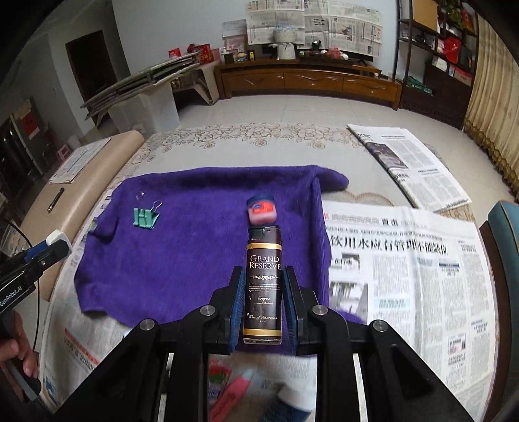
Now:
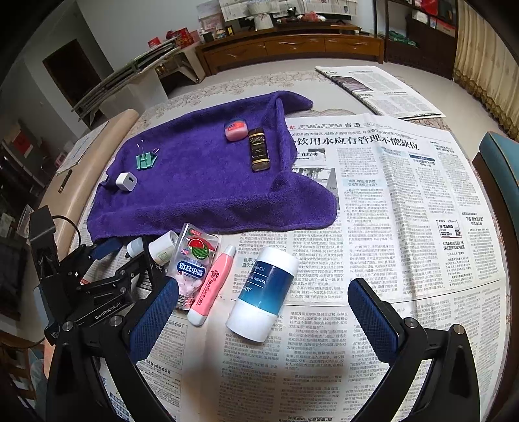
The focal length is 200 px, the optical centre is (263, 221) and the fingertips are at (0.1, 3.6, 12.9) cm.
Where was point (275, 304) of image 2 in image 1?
out of view
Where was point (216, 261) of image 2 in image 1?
[232, 383]
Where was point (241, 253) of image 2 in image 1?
[259, 375]
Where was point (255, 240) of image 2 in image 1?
[276, 364]
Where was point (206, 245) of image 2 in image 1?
[223, 371]
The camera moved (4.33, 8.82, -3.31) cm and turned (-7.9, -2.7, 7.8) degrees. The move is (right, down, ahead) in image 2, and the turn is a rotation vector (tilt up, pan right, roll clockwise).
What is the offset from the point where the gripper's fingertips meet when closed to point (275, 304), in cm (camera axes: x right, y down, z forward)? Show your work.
In image 1: out of view, so can't triangulate
Depth by eye ≈ 14.4 cm
Right of the camera ≈ 1.0 cm
Down from the camera ≈ 6.3 cm
From the fingertips = (right, down, depth) − fingertips = (1.0, 6.3, 14.4) − (0.1, 3.6, 12.9) = (0.9, 2.7, 1.5) cm
Is that point where the fingertips would close? no
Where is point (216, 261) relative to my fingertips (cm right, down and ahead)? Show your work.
In image 1: (232, 383)
Lens distortion: too large to triangulate
Depth by eye ≈ 18.5 cm
Right of the camera ≈ -4.5 cm
Down from the camera ≈ 3.8 cm
From the fingertips = (right, down, depth) − fingertips = (-4.5, 3.8, 18.5) − (0.1, 3.6, 12.9) = (-4.6, 0.2, 5.6) cm
Is that point where the fingertips would close? no
